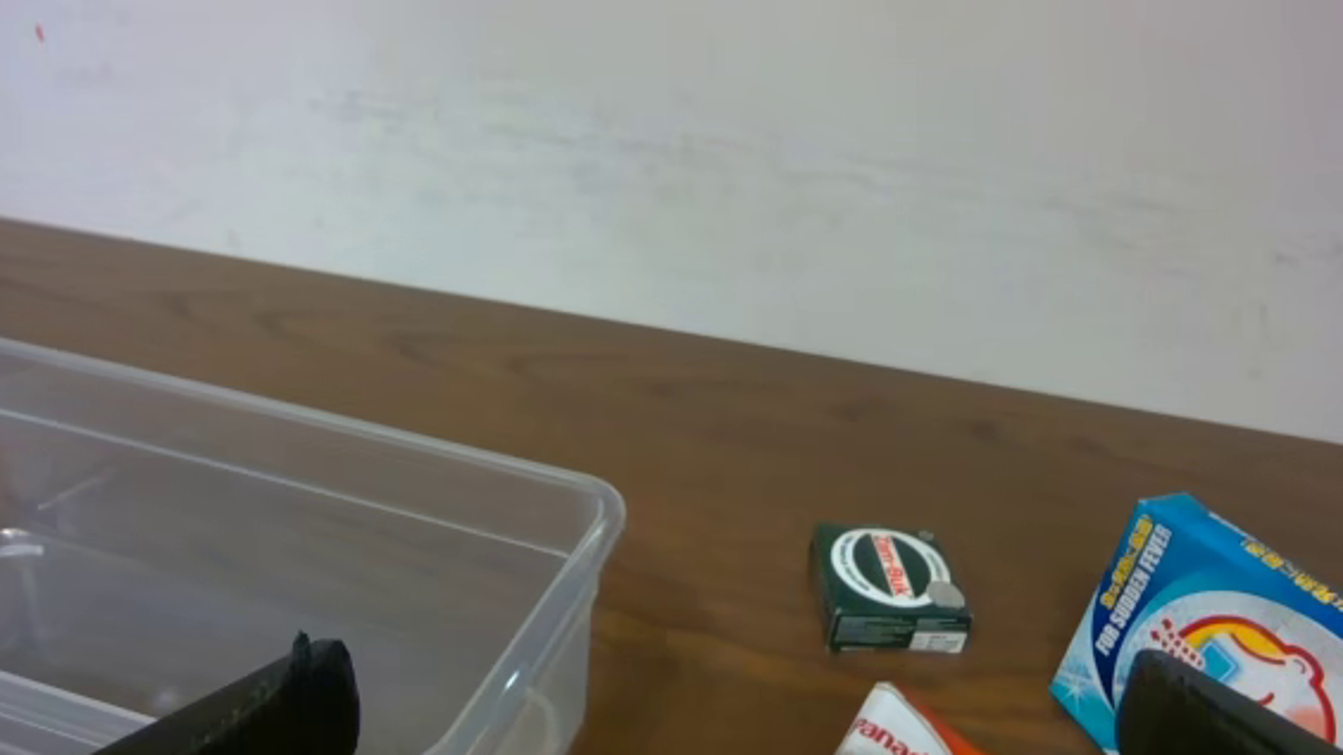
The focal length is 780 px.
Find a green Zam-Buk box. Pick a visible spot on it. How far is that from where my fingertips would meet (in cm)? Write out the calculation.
Where the fingertips would meet: at (734, 709), depth ≈ 9.5 cm
Green Zam-Buk box: at (894, 603), depth ≈ 33.7 cm
Forward = object depth - fingertip depth = 33.7 - 9.5 = 24.2 cm
Right of the fingertips ≈ 6.9 cm
Down from the fingertips ≈ 4.3 cm
Distance = √(forward² + right² + down²) = √(24.2² + 6.9² + 4.3²) = 25.5 cm
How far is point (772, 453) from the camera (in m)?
0.479
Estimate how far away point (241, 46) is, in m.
0.599
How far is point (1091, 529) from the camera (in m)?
0.437
